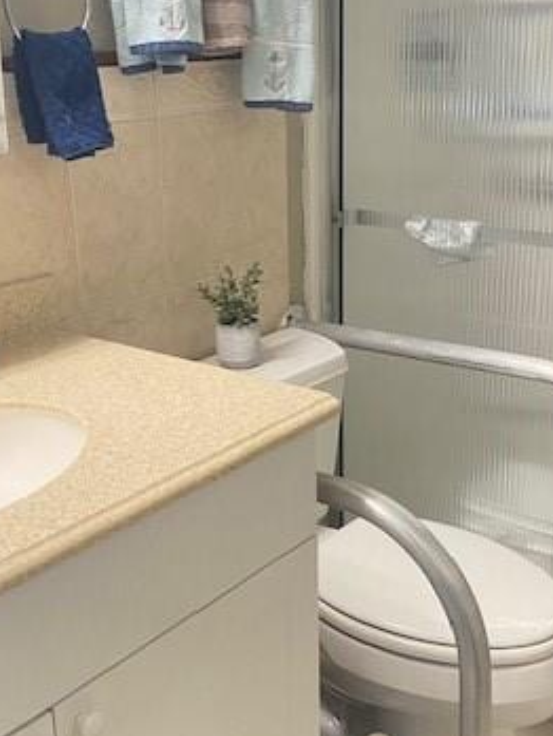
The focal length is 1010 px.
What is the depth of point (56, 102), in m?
1.38
